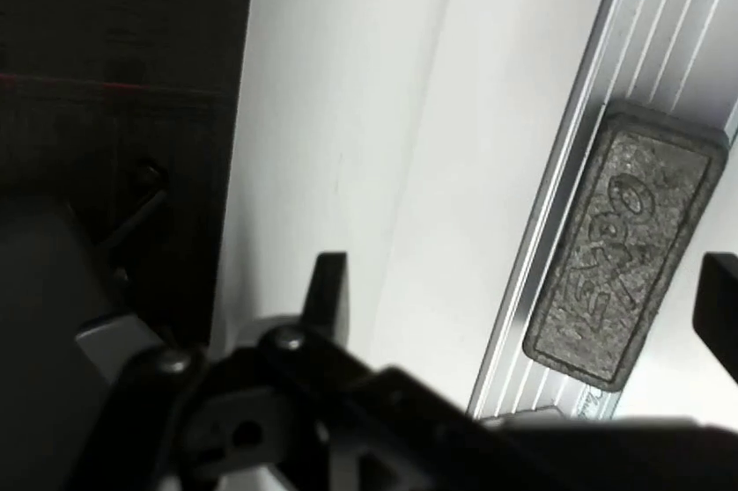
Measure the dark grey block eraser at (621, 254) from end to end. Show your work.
Real span: about 12.2 cm
Edges: (575, 378), (672, 119)
Apparent span = sqrt((672 - 575)^2 + (378 - 119)^2) = 277 px
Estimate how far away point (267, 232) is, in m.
1.024
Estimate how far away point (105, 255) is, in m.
1.181
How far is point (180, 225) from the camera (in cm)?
131.7
